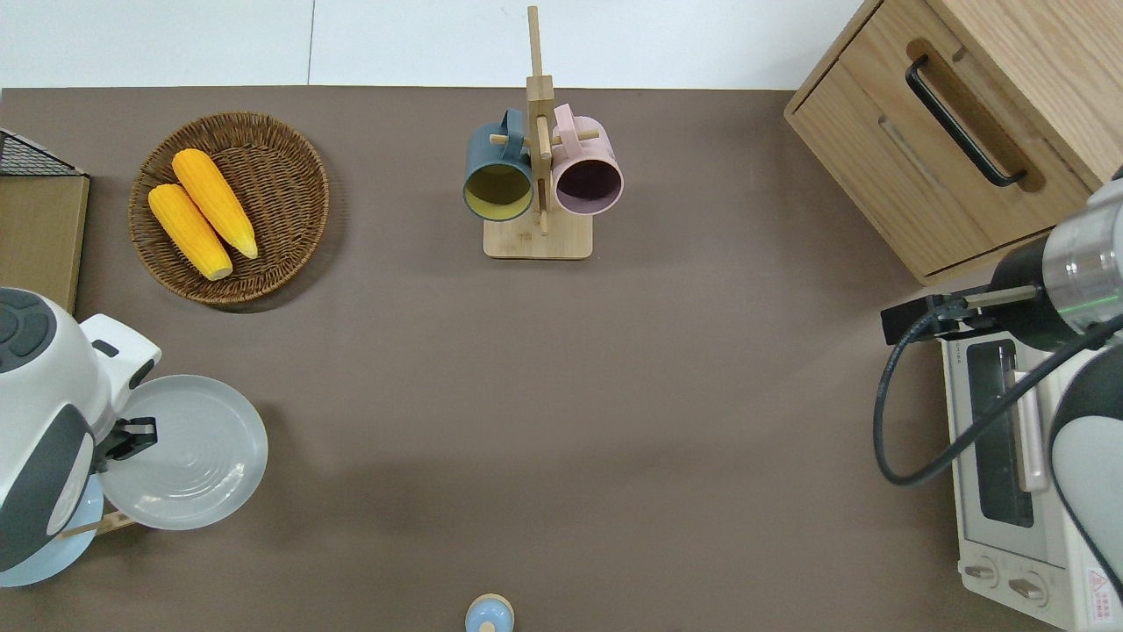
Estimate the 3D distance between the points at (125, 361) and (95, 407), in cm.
5.9
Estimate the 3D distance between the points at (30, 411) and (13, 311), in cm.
6.4
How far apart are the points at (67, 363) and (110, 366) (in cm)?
12.4
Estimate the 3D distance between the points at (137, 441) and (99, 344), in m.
0.140
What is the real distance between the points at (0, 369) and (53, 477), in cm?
7.7
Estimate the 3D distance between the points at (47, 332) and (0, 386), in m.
0.040
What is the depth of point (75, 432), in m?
0.412
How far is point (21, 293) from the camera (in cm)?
39.6
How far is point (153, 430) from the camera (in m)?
0.620
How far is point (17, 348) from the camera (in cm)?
37.4
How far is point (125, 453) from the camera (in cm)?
62.4
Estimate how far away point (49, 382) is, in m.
0.394
